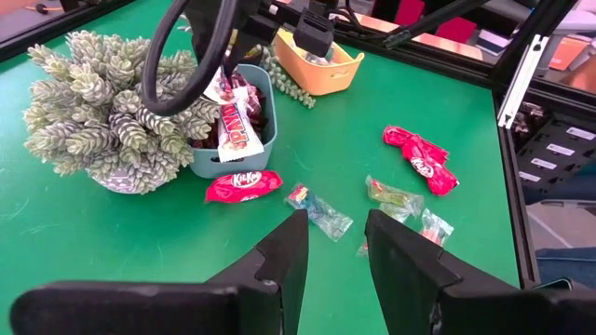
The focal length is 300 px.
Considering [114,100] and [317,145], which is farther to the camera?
[317,145]

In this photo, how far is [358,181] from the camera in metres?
0.369

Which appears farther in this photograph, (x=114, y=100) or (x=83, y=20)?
(x=83, y=20)

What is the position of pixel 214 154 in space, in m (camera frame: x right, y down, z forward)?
(-0.084, -0.016, 0.295)

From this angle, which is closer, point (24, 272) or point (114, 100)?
point (114, 100)

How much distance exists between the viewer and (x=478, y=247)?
331mm

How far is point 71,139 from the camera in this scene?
220 millimetres

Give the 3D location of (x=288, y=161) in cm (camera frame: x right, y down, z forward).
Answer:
(-1.6, -1.1, 37.6)

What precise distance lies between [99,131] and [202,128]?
0.079 metres

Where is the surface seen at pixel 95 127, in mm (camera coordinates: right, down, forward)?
(-159, -33, 231)

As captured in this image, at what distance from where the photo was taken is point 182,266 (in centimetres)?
27.5

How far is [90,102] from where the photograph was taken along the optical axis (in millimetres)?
229

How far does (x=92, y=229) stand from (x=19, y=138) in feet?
0.544

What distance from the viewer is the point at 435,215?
13.35 inches

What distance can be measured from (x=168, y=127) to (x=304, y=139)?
0.659 feet

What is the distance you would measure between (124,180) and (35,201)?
0.105m

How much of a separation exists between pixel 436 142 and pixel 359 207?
0.590ft

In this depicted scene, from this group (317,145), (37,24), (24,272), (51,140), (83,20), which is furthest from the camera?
(83,20)

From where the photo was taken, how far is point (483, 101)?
0.530 metres

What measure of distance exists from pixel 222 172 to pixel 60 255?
161mm

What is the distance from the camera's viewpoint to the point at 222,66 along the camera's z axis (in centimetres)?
29.6

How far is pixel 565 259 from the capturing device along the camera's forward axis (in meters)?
0.505

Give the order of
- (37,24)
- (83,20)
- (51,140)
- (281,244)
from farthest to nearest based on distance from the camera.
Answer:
1. (83,20)
2. (37,24)
3. (51,140)
4. (281,244)
